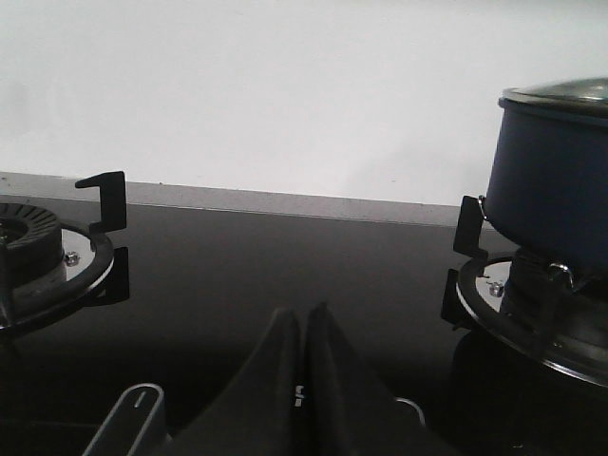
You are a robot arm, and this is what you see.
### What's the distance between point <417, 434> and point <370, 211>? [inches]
approx. 18.6 inches

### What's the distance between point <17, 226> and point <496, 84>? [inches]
approx. 19.6 inches

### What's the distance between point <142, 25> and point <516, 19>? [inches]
approx. 16.2 inches

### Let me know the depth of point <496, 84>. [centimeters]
approx. 54.1 centimeters

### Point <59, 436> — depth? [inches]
approx. 8.3 inches

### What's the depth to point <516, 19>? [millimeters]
approx. 519 millimeters

